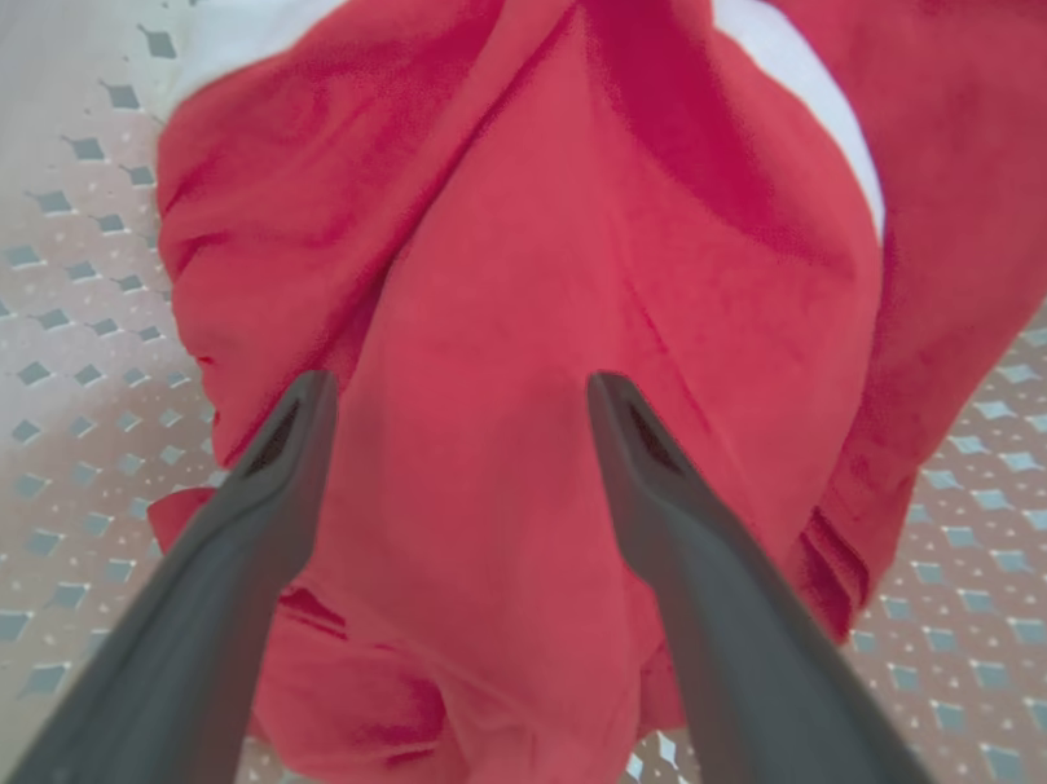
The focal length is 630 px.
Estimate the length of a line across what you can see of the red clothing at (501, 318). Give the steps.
Physical span ≈ 20.2 cm
Edges: (176, 318), (1029, 318)
Span in pixels = 1029 - 176 = 853 px
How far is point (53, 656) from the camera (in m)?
0.13
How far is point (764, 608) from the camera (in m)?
0.06
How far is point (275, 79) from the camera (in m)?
0.13
